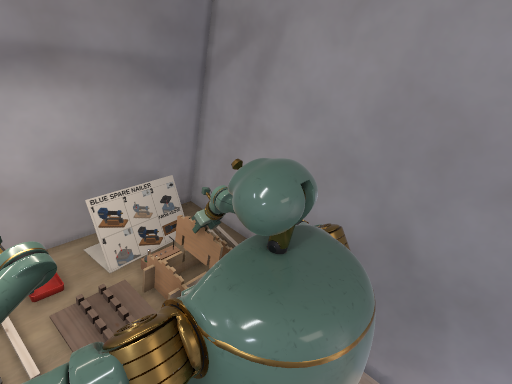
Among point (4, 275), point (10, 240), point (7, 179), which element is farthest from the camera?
point (10, 240)

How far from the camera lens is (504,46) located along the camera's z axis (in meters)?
0.799

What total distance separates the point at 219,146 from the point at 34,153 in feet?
2.525

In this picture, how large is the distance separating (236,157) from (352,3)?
2.580ft

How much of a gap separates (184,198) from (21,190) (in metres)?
0.798

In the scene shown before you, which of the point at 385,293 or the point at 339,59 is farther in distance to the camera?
the point at 385,293

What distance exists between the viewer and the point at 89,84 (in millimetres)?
1115

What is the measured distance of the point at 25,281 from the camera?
511mm

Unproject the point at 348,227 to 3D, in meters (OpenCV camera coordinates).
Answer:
(0.366, 0.141, 1.208)

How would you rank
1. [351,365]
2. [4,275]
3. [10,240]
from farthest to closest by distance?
[10,240]
[4,275]
[351,365]

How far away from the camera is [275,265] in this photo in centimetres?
50.2

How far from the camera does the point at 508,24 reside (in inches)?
30.86

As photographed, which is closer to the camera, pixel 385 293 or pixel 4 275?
pixel 4 275

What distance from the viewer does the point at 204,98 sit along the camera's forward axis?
153.8 centimetres

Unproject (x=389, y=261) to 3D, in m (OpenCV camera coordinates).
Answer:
(0.497, 0.259, 1.136)

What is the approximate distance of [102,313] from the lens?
1032mm

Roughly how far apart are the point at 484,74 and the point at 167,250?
125.4 centimetres

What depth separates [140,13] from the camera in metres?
1.146

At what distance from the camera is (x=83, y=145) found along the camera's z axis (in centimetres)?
119.2

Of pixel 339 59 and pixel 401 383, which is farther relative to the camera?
pixel 401 383

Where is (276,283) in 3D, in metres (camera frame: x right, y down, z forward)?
(0.031, 0.139, 0.462)

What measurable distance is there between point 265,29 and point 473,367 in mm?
1448

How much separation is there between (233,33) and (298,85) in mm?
404
